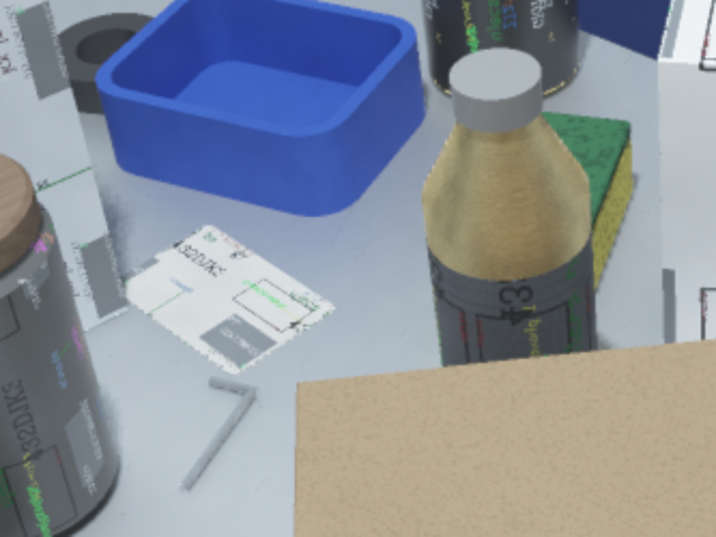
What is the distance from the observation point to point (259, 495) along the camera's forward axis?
2.235ft

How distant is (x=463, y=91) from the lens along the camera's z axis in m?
0.587

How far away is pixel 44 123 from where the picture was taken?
70.3cm

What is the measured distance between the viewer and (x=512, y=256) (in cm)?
60.5

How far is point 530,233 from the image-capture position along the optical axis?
0.601 m

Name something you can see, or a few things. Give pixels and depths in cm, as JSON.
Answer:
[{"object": "card", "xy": [222, 299], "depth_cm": 76.9}]
